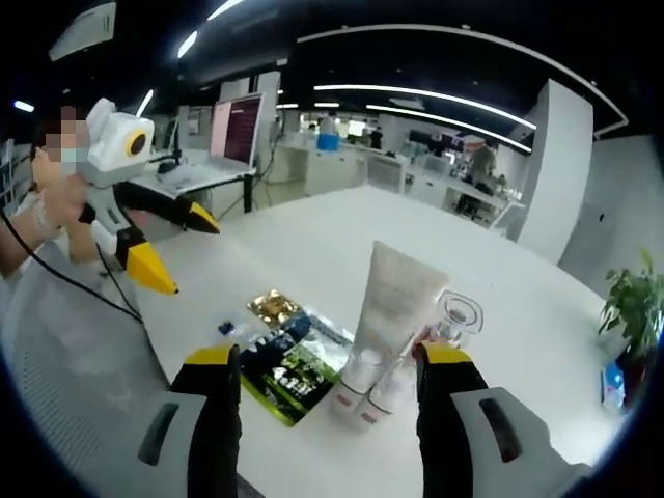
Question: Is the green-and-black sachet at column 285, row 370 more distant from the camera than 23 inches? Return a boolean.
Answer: false

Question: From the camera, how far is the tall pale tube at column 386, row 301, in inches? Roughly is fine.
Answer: 6 inches

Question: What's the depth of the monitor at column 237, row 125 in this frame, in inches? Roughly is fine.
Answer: 23 inches

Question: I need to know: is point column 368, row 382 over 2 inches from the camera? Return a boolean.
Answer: true

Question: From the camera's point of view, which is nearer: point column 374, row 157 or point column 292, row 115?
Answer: point column 374, row 157

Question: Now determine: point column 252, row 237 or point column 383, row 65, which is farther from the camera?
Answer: point column 383, row 65

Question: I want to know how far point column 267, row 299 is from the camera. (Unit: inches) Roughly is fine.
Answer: 14 inches

